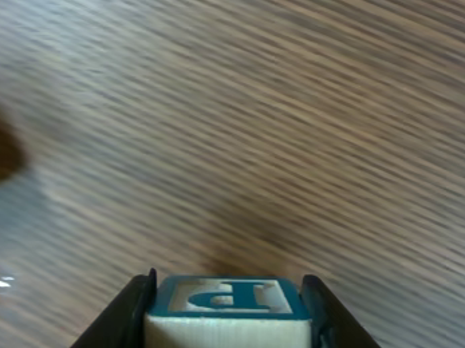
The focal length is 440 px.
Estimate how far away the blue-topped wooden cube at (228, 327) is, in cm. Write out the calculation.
Physical span ≈ 2.8 cm
Endpoints: (145, 327), (310, 327)
Span in pixels = 310 - 145 = 165 px
Depth = focal length × physical span / span in pixels = 440 × 2.8 / 165 = 7.5 cm
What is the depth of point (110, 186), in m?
0.111
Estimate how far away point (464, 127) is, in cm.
9.5
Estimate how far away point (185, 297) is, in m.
0.082
